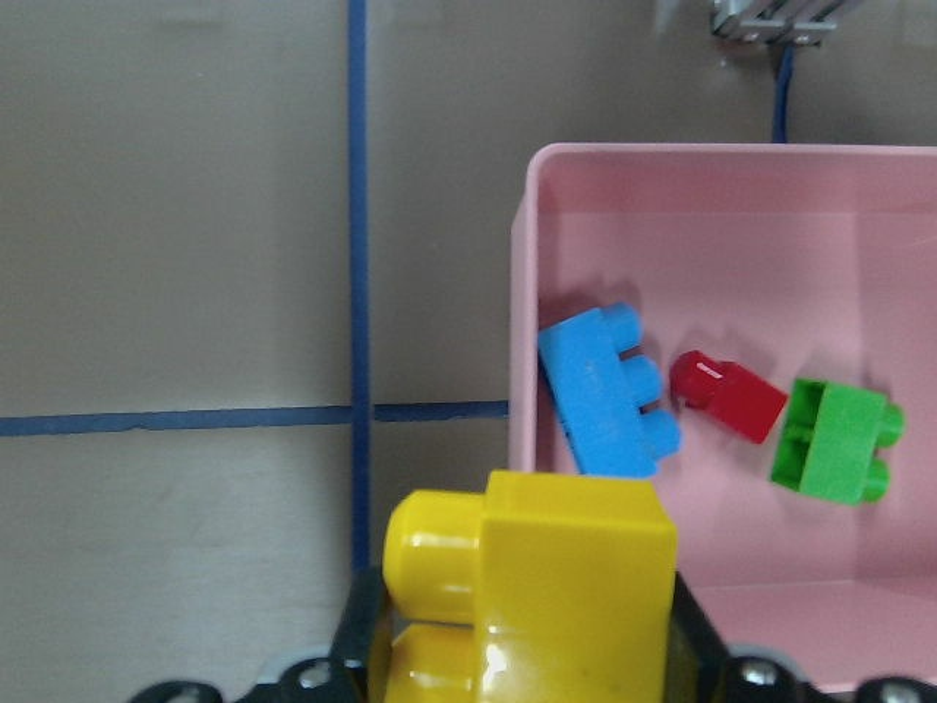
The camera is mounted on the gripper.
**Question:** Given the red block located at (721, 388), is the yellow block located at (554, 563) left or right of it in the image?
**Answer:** Left.

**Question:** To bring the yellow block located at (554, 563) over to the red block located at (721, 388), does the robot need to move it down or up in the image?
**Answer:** Up.

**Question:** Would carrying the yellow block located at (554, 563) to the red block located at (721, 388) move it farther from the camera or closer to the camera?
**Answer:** Farther.

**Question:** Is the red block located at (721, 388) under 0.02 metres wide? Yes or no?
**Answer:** No.

